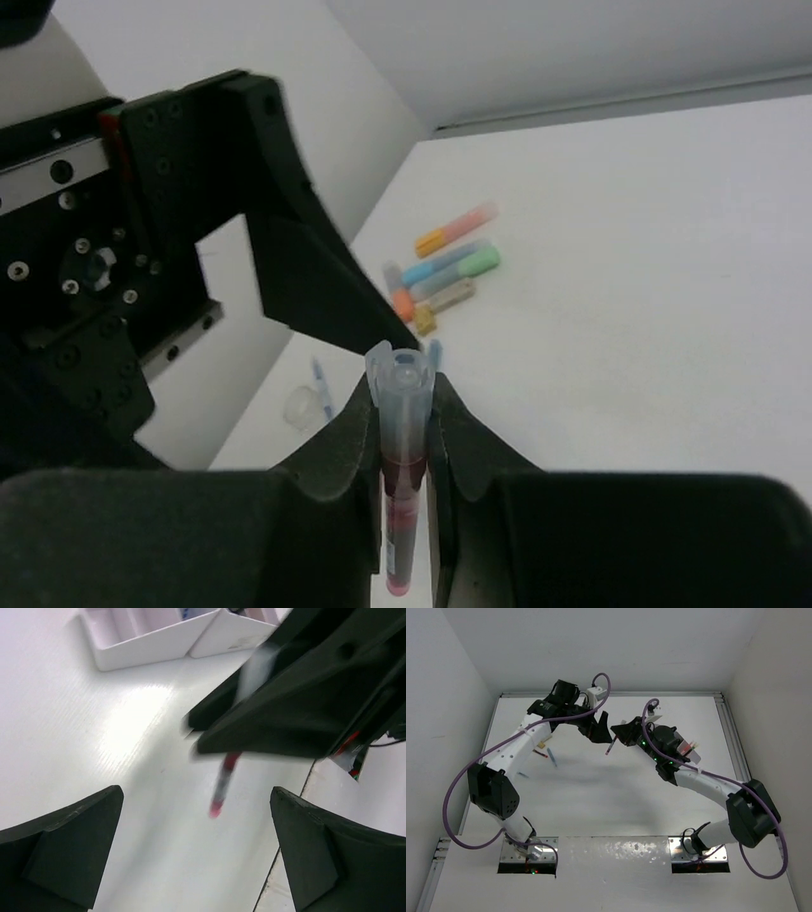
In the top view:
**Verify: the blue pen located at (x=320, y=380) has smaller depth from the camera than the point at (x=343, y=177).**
Yep.

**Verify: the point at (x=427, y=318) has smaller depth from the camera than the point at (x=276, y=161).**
Nope.

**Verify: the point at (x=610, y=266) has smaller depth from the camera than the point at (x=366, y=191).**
Yep.

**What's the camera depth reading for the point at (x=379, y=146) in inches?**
Roughly 34.4 inches.

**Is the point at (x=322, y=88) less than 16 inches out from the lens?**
Nope.

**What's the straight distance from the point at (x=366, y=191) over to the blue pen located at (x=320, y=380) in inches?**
Roughly 15.2 inches.

